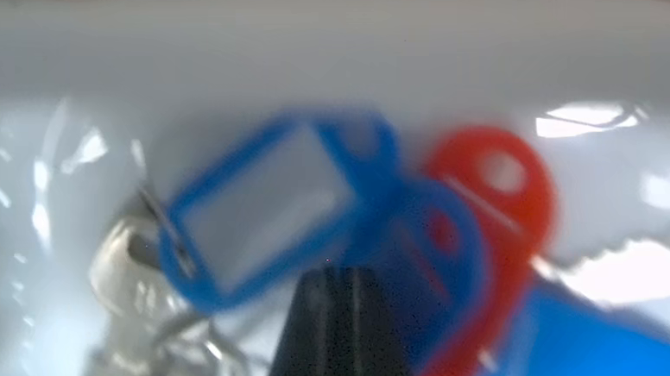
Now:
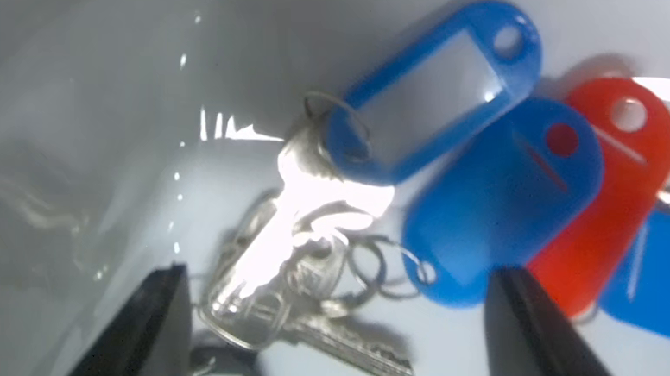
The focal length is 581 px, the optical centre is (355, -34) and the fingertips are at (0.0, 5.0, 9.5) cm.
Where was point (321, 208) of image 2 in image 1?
[179, 322]
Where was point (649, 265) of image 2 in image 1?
[533, 362]
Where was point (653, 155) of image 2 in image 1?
[529, 218]
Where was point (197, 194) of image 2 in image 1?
[54, 316]
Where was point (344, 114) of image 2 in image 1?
[170, 229]
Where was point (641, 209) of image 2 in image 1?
[518, 287]
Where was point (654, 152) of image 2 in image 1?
[530, 213]
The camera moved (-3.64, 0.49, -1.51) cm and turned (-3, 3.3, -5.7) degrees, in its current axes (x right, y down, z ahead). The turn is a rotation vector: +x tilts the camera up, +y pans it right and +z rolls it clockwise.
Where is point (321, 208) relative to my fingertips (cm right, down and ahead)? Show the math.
Match in image 1: (179, 322)
Lens distortion: small
With the camera's turn undone = (179, 322) rotated by (3, -3.3, 5.7) degrees = (115, 268)
Disparity in x = 115 - 321 = -206 px
Pixels from centre = 115 - 355 = -240 px
Depth = (focal length · move right - pixels from centre · move ahead) / disparity = (581 · (-3.64) - (-240) · (-1.51)) / (-206) = (-2114.84 - 362.4) / (-206) = -2477.24 / (-206) = 12.0 cm
Right of the camera ≈ -0.7 cm
Down from the camera ≈ 4.7 cm
Offset = (right, down, depth) - fingertips = (-0.7, 4.7, 12.0) - (0.0, 5.0, 9.5) = (-0.7, -0.3, 2.5) cm
Between the fingers? no
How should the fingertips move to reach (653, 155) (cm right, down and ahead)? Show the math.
Match in image 1: (529, 218)
Lens distortion: small
With the camera's turn undone = (529, 218) rotated by (3, -3.3, 5.7) degrees = (467, 193)
Disparity in x = 467 - 653 = -186 px
Pixels from centre = 467 - 355 = 112 px
Depth = (focal length · move right - pixels from centre · move ahead) / disparity = (581 · (-3.64) - 112 · (-1.51)) / (-186) = (-2114.84 - (-169.12)) / (-186) = -1945.72 / (-186) = 10.5 cm
Right of the camera ≈ 5.4 cm
Down from the camera ≈ 3.2 cm
Offset = (right, down, depth) - fingertips = (5.4, 3.2, 10.5) - (0.0, 5.0, 9.5) = (5.4, -1.8, 1.0) cm
Between the fingers? no
